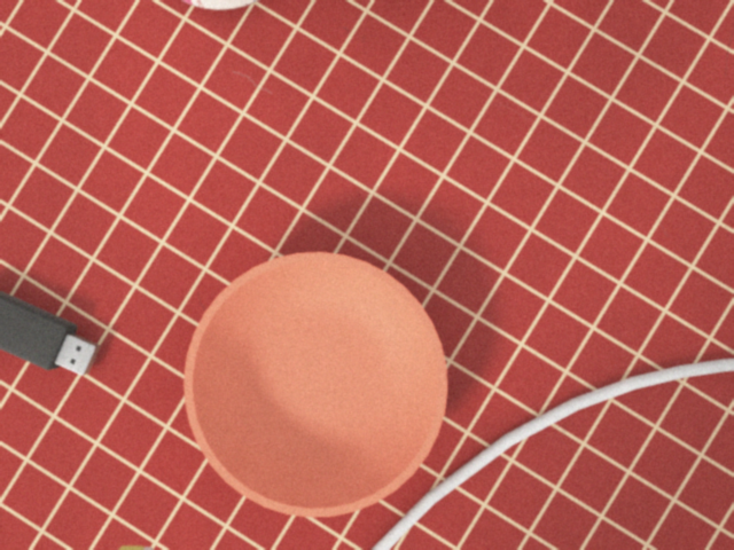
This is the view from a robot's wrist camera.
> Taking 400 mm as the threshold, is the USB stick located at (43, 337) beyond it from the camera?
no
> From the camera, how far is the bowl located at (315, 384) (mm)? Just the number.
227
> Estimate the camera's range to point (154, 314). In mm, please. Just the number.
233
> Need depth of point (435, 31) from the camera. In mm, please. Just the number.
234
> distance from camera to point (699, 338) (mm)? Just the number.
228
> depth from camera for point (574, 485)
In mm, please. Just the number.
228
> The bowl located at (315, 384) and the USB stick located at (43, 337): distance (mm)? Just the number.
104
> the depth at point (272, 456) (mm)? Just the number.
222
